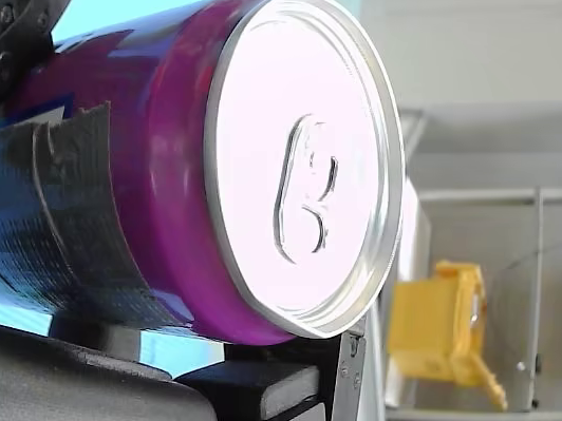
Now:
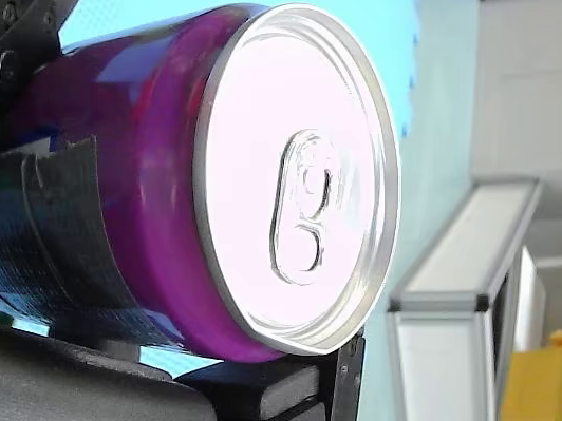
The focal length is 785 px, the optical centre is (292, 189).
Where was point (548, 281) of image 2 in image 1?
[433, 213]
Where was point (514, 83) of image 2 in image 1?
[400, 20]
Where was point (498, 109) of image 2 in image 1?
[382, 44]
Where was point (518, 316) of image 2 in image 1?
[401, 245]
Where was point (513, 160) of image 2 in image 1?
[397, 94]
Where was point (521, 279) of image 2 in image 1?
[404, 209]
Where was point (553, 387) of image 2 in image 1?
[440, 318]
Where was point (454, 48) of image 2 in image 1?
out of view
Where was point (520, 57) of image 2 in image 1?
out of view
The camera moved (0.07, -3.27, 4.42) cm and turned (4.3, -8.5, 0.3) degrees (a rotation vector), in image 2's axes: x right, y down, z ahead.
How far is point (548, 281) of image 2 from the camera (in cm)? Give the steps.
Match in image 1: (433, 213)
Lens distortion: too large to triangulate
Depth by eye ≈ 209.9 cm
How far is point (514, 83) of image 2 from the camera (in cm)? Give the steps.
Match in image 1: (400, 20)
Lens distortion: too large to triangulate
Depth by eye ≈ 227.7 cm
